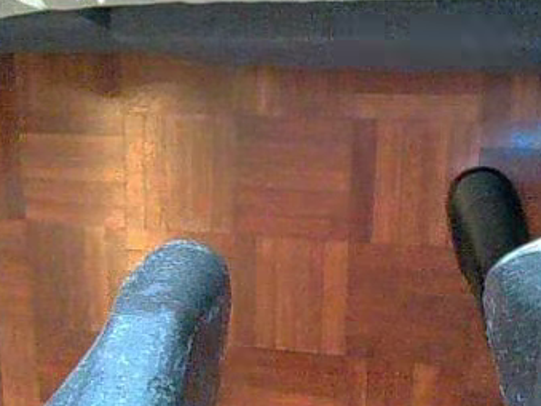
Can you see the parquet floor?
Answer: Yep.
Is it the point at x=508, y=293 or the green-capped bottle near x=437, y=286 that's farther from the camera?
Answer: No green-capped bottle in view.
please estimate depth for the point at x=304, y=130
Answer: 68.4 centimetres.
